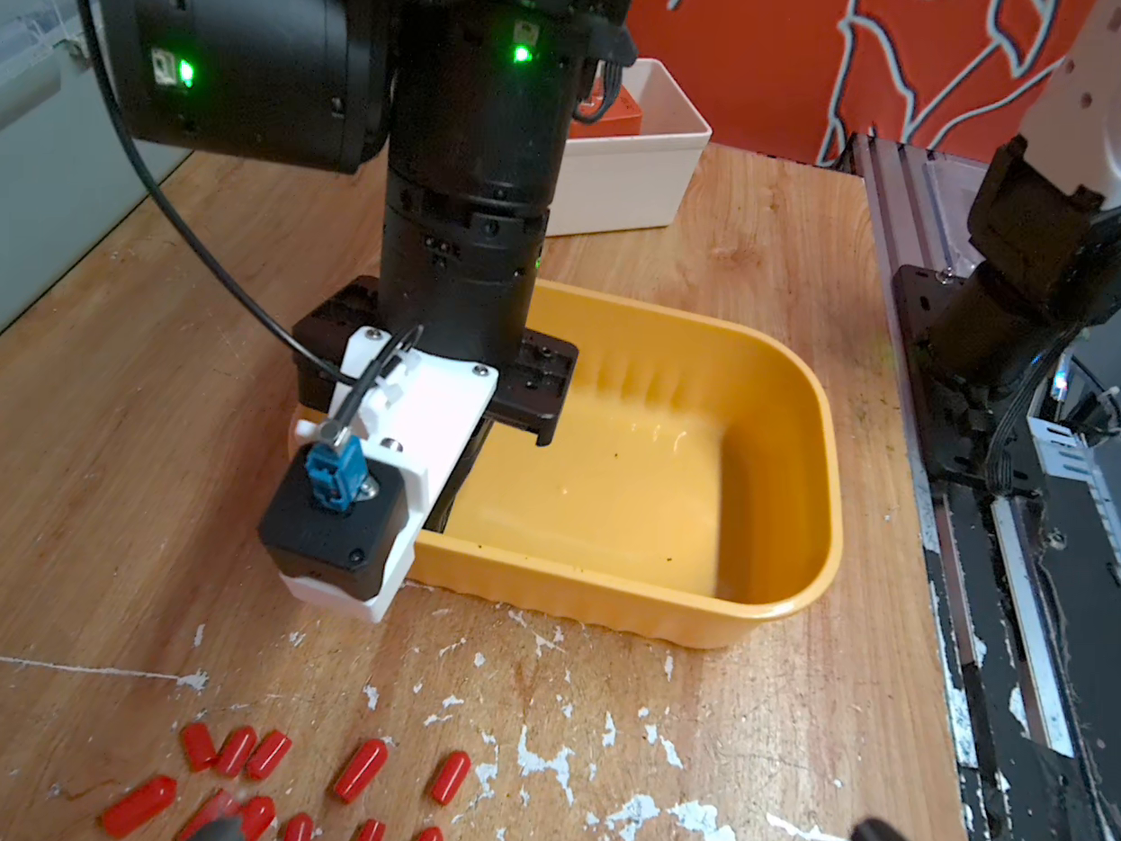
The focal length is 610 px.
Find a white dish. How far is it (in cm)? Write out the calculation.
Position in the image: (637, 168)
Edges: (598, 232), (669, 73)
Span in pixels = √((669 − 598)² + (232 − 73)²) = 174 px
Actual span ≈ 13.3 cm
Depth = focal length × actual span ÷ span in pixels = 610 × 13.3 ÷ 174 = 46.6 cm
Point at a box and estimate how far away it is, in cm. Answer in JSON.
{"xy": [821, 469], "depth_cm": 28.2}
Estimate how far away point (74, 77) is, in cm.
34.3
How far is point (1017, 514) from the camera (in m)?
0.366
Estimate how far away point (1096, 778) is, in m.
0.284
